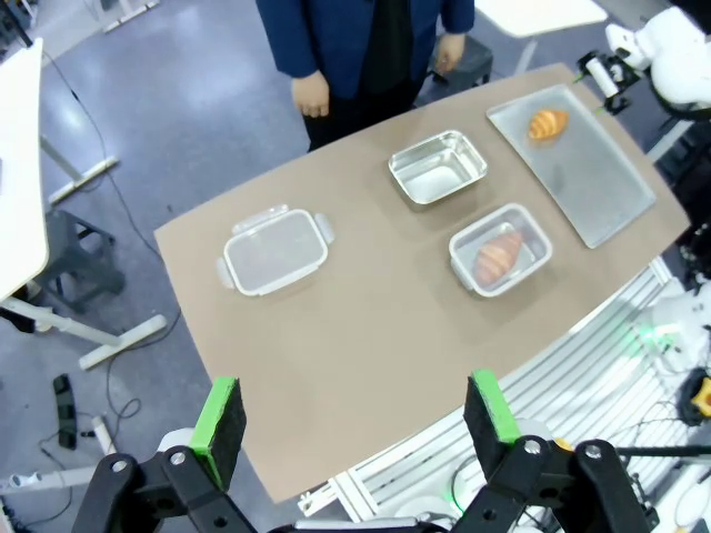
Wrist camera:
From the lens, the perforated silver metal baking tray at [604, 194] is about 83 cm away.
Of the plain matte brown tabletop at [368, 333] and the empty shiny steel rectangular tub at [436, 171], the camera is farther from the empty shiny steel rectangular tub.
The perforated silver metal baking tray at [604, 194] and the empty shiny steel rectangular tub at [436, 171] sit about 43 cm from each other.
